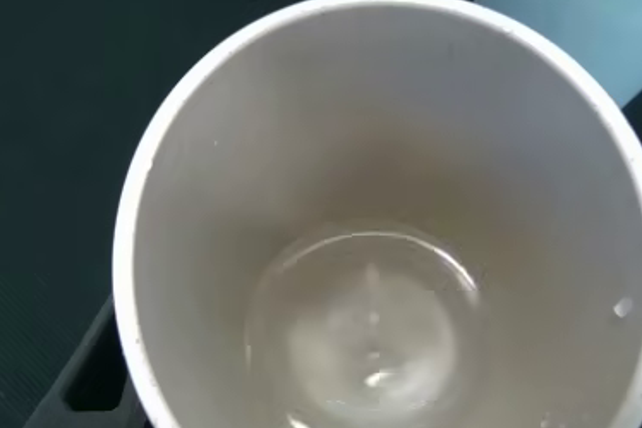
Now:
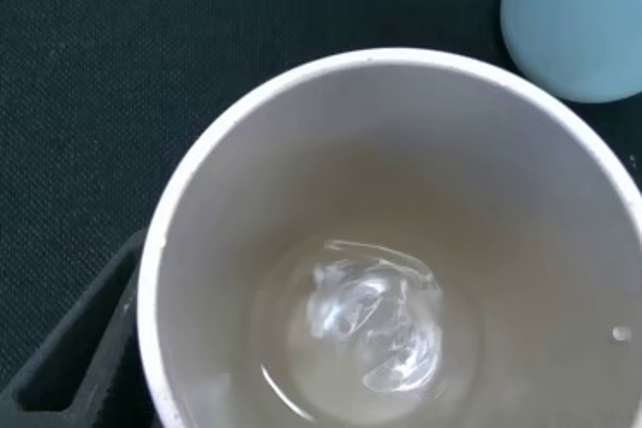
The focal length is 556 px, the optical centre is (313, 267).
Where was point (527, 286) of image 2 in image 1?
[453, 327]
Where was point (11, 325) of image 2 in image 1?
[26, 370]
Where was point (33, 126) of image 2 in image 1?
[44, 193]
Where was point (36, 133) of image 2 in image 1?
[47, 199]
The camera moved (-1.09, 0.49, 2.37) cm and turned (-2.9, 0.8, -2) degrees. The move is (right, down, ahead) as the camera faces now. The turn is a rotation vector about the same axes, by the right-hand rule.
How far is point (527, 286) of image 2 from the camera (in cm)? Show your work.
Match in image 1: (453, 327)
Lens distortion: small
With the camera's turn undone = (453, 327) rotated by (2.9, -0.8, 2) degrees = (443, 303)
Shift in x = 443 - 527 = -84 px
Pixels from centre = 443 - 313 = 130 px
Depth = (focal length * move right - pixels from centre * move ahead) / shift = (556 * (-1.09) - 130 * 2.37) / (-84) = (-606.04 - 308.1) / (-84) = -914.14 / (-84) = 10.9 cm
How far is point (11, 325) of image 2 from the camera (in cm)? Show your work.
Match in image 1: (26, 370)
Lens distortion: small
With the camera's turn undone = (26, 370) rotated by (2.9, -0.8, 2) degrees = (15, 332)
Shift in y = 332 - 325 = 7 px, too small to triangulate
Depth ≈ 17.4 cm
